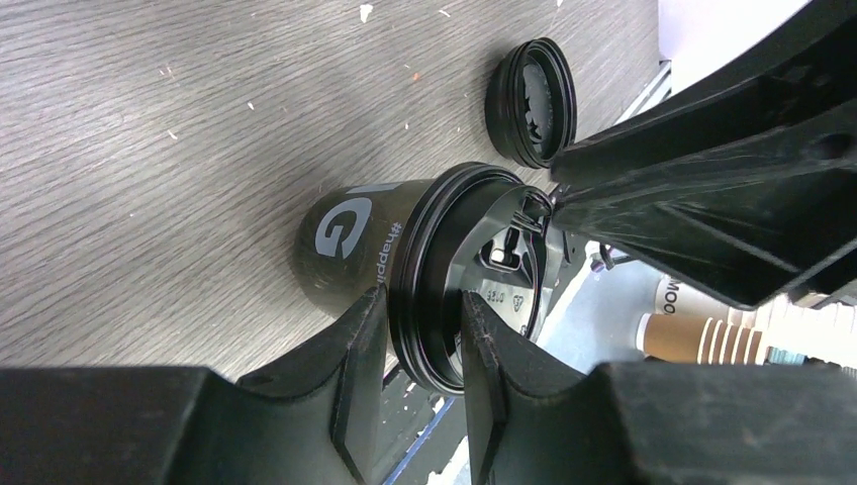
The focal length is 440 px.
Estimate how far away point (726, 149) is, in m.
0.130
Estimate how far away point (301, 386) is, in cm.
6.8
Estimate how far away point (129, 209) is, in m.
0.156
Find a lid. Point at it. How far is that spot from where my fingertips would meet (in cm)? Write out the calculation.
Where the fingertips would meet: pixel (421, 297), depth ≈ 14.9 cm
Lid: pixel (531, 100), depth ≈ 32.1 cm
Forward = object depth − fingertip depth = 32.1 − 14.9 = 17.2 cm
Right of the fingertips ≈ 7.8 cm
Down from the fingertips ≈ -12.4 cm
Distance = √(forward² + right² + down²) = √(17.2² + 7.8² + (-12.4)²) = 22.6 cm
